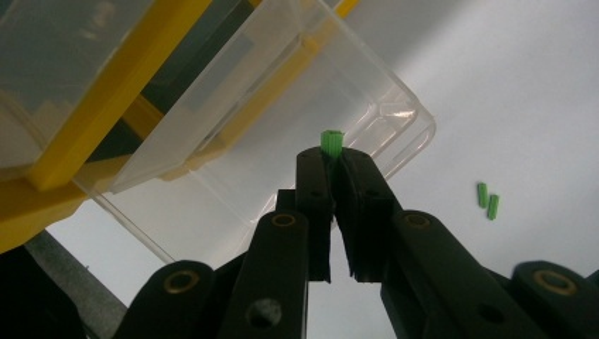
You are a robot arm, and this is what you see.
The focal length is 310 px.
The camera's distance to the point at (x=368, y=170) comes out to 0.092 m.
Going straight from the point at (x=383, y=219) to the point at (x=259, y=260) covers 0.035 m.
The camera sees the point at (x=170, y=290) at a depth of 0.056 m.
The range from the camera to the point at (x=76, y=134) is 0.107 m.
